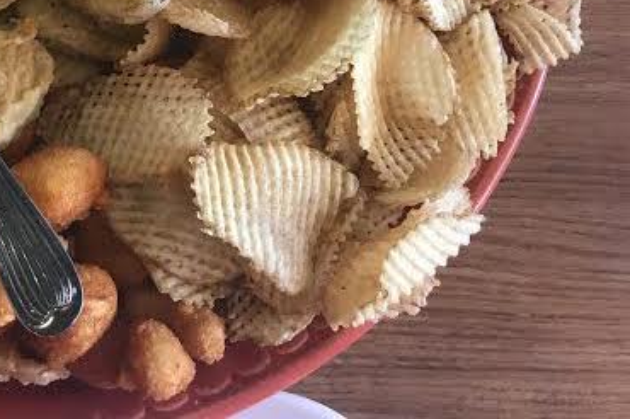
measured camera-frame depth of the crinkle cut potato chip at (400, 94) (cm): 63
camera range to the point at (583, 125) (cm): 68
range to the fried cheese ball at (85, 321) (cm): 60
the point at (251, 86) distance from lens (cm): 63
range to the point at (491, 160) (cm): 65
